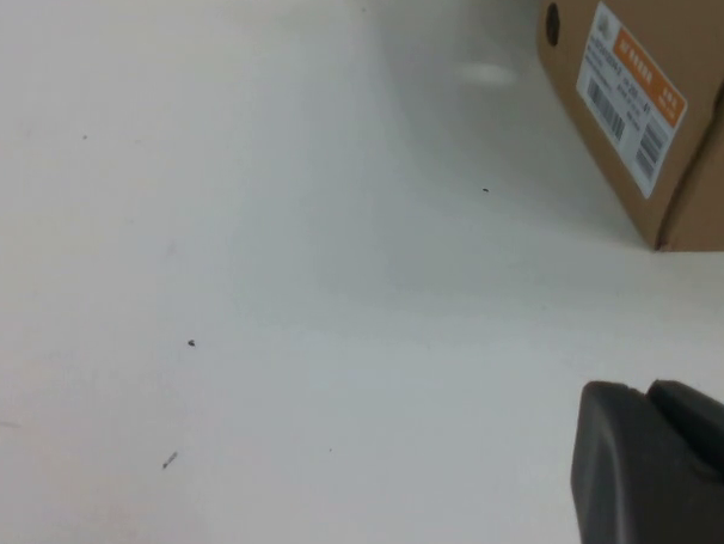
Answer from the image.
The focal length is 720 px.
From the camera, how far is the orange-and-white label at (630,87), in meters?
0.353 meters
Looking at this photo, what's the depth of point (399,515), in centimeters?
23.0 centimeters
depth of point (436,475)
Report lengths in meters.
0.242 meters
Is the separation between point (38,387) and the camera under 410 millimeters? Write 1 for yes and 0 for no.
1
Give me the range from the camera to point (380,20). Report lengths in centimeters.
51.1 centimeters
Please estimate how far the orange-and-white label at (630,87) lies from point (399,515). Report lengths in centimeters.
23.7 centimeters
